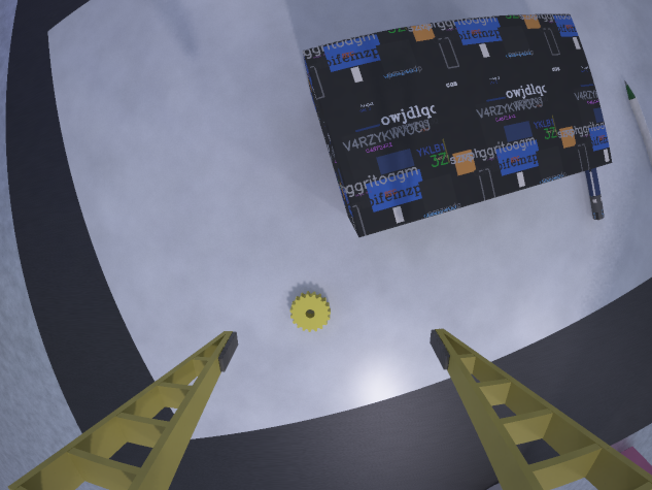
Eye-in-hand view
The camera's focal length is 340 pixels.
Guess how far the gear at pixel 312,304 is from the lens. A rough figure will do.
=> I'd say 228 millimetres.
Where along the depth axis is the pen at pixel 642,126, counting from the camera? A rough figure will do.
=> About 199 millimetres from the camera.
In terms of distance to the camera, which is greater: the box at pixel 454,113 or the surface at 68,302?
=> The surface at 68,302 is farther.
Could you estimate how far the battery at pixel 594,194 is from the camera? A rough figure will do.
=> Around 210 millimetres.
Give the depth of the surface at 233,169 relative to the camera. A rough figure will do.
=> That's 218 millimetres.
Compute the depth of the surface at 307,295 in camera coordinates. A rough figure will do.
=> Roughly 227 millimetres from the viewpoint.
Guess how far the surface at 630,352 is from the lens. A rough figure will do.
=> I'd estimate 250 millimetres.
